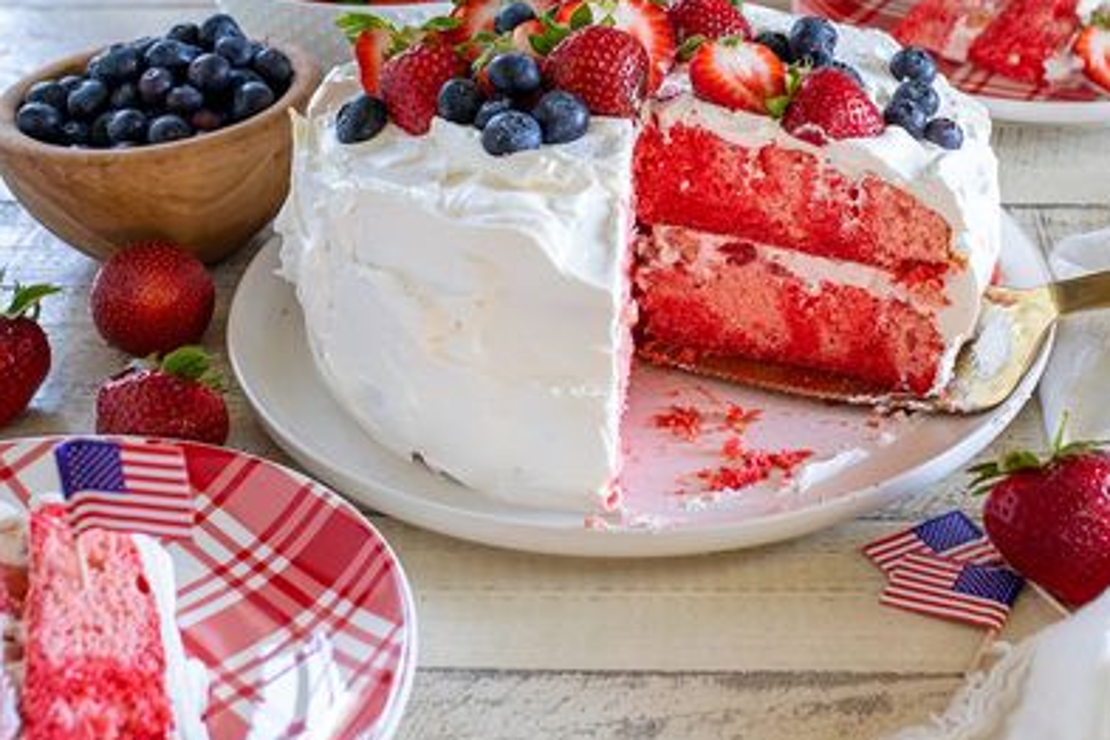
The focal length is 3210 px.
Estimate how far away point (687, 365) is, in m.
1.217
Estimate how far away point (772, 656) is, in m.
1.062
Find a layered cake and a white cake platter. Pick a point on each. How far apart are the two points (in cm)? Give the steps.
Layered cake: pixel (628, 230), depth: about 113.3 cm
White cake platter: pixel (665, 447), depth: about 115.6 cm
Difference in the image plane: about 8.0 cm
Depth difference = 115.6 - 113.3 = 2.3 cm
Distance = sqrt(difference in the image plane^2 + depth difference^2) = sqrt(8.0^2 + 2.3^2) = 8.3 cm
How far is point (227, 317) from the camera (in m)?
1.227
